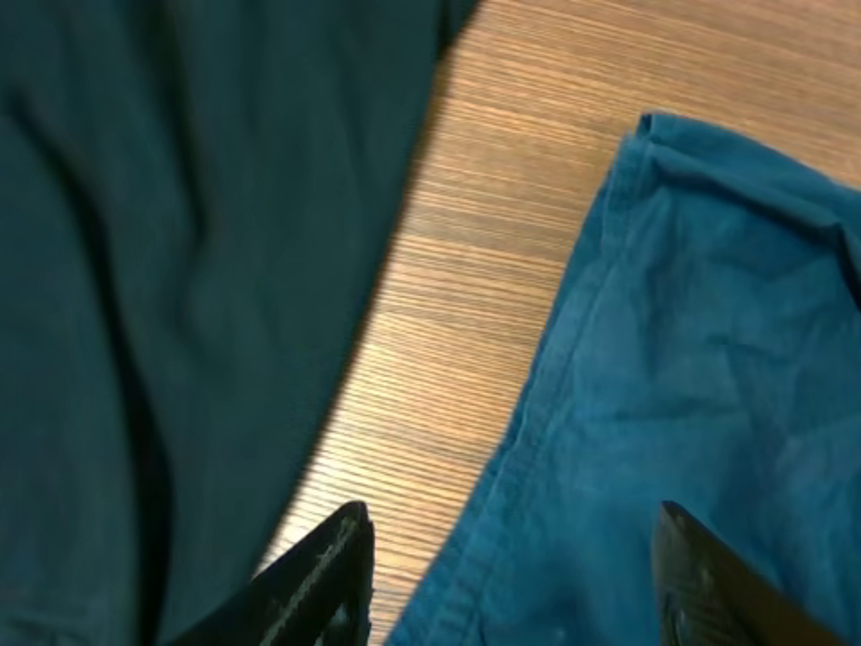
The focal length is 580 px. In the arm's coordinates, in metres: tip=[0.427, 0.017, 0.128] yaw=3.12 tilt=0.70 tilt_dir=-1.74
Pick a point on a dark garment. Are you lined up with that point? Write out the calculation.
Dark garment: pixel (809, 375)
Spot straight below the gripper: (469, 491)
Offset right in the image ≈ 0.152 m
Offset up in the image ≈ 0.050 m
Image right, in the arm's axes = (cos(yaw), sin(yaw)) = (cos(3.12), sin(3.12)) = (-1.000, 0.022)
Image up, in the arm's axes = (-sin(yaw), cos(yaw)) = (-0.022, -1.000)
Move = offset right × image right + offset up × image up = 0.152 × (-1.000, 0.022) + 0.050 × (-0.022, -1.000) = (-0.153, -0.047) m
New position = tip + move = (0.427, 0.017) + (-0.153, -0.047) = (0.274, -0.030) m
Length of the move = √((-0.153)² + (-0.047)²) = 0.160 m
Lined up (within 0.02 m)? 0.160 ≥ 0.02, so no
